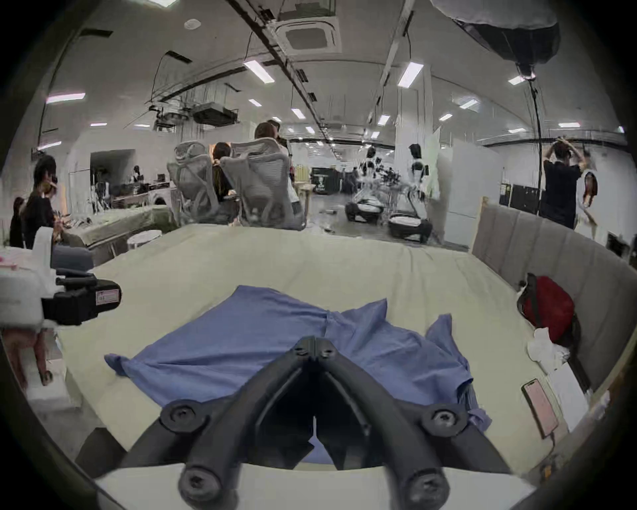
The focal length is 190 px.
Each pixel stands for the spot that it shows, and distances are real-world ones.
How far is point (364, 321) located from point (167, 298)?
0.54 metres

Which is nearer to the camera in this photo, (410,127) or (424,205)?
(424,205)

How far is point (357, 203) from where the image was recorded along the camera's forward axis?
12.033 ft

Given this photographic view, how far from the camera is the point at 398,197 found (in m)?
3.41

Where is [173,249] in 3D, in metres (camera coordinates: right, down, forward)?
(-0.703, -0.026, 0.743)

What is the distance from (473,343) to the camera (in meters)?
0.33

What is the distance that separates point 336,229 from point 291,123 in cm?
645.5

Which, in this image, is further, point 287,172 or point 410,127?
point 410,127

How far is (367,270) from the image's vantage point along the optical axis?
2.262 feet

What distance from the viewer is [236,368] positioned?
0.904 ft

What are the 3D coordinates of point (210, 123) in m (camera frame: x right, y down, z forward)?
(-3.970, -4.849, 5.108)

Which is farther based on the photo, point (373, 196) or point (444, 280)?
point (373, 196)

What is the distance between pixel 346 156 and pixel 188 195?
726.8cm

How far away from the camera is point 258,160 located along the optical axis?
0.98 meters

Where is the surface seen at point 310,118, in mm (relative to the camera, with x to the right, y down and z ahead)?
(-326, -5725, 6591)

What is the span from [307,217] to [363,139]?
7.17 metres

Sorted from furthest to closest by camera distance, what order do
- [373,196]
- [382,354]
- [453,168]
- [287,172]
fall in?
[373,196] → [453,168] → [287,172] → [382,354]

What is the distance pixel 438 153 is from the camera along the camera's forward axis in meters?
2.75

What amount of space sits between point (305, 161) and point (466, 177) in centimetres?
660.3

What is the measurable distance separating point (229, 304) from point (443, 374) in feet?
1.62

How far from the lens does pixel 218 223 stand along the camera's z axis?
1602mm

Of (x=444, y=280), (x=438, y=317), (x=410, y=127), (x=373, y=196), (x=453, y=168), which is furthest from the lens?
(x=410, y=127)

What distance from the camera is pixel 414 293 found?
0.55 metres
